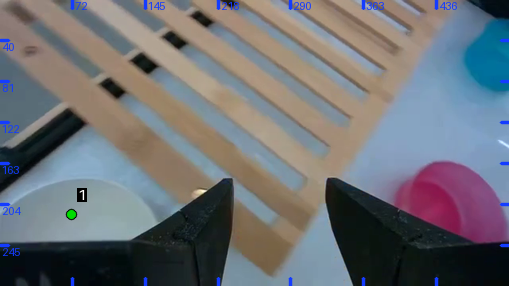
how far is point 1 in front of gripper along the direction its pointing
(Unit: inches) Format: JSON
{"answer_in": 4.8}
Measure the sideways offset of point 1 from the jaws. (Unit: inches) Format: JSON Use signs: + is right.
{"right_in": -7.8}
